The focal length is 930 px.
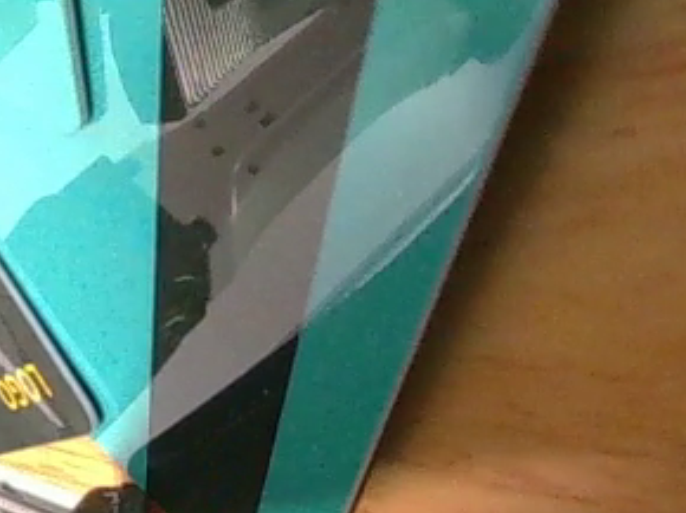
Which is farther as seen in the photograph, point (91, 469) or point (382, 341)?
point (91, 469)

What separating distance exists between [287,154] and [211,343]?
20mm

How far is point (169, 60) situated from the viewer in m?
0.05

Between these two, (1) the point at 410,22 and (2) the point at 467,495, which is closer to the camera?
(1) the point at 410,22

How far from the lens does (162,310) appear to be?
0.07m

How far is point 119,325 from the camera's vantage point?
0.07 meters

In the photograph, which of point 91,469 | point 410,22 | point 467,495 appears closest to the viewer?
point 410,22

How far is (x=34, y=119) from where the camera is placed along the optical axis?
0.211ft

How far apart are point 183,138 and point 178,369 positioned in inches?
0.87

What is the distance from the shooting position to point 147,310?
68 mm

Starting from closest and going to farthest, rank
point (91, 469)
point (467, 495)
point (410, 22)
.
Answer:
point (410, 22), point (467, 495), point (91, 469)

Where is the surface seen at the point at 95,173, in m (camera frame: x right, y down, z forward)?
(-0.017, -0.006, 0.063)

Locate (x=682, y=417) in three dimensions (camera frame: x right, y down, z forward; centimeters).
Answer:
(1.6, 0.7, 4.5)

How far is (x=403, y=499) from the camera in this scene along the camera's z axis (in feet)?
0.21

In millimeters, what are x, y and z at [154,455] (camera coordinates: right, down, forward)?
(-16, 17, 80)

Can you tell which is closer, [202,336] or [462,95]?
[462,95]

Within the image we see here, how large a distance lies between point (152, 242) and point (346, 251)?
18mm

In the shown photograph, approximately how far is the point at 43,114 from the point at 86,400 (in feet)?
0.10

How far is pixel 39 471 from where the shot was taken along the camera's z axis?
106 mm

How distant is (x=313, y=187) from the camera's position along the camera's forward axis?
4.8 centimetres

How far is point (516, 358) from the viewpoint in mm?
50
